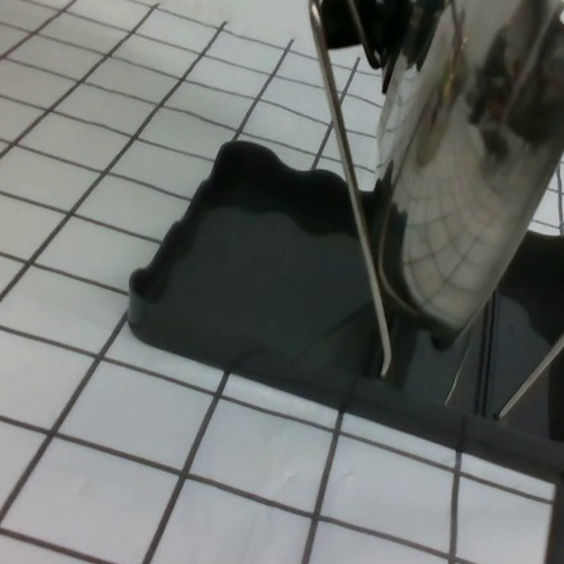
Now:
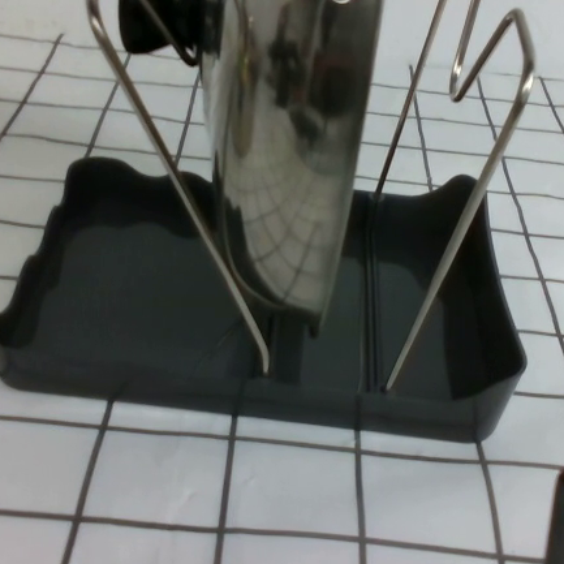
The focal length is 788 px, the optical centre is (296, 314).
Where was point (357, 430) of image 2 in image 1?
[459, 451]
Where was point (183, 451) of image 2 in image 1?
[288, 434]
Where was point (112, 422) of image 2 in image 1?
[226, 392]
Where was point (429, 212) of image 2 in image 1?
[559, 254]
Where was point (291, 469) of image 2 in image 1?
[389, 474]
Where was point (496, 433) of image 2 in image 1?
out of view
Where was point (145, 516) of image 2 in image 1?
[246, 487]
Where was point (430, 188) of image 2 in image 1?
[561, 231]
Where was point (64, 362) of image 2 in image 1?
[195, 326]
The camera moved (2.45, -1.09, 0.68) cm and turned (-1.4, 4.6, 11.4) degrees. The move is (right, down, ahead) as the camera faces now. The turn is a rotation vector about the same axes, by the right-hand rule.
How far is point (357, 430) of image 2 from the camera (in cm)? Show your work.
Match in image 1: (459, 451)
Lens distortion: small
Corrected for the turn = (459, 451) rotated by (1.4, -4.6, -11.4) degrees = (415, 402)
Shift in x = 415 - 357 = 58 px
Pixels from centre = 415 - 296 = 119 px
Depth = (focal length * move right - pixels from centre * move ahead) / shift = (788 * 2.45 - 119 * 0.68) / 58 = (1930.6 - 80.92) / 58 = 1849.68 / 58 = 31.9 cm
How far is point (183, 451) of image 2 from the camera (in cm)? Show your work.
Match in image 1: (288, 434)
Lens distortion: small
Corrected for the turn = (288, 434) rotated by (1.4, -4.6, -11.4) degrees = (247, 420)
Shift in x = 247 - 183 = 64 px
Pixels from centre = 247 - 296 = -49 px
Depth = (focal length * move right - pixels from centre * move ahead) / shift = (788 * 2.45 - (-49) * 0.68) / 64 = (1930.6 - (-33.32)) / 64 = 1963.92 / 64 = 30.7 cm
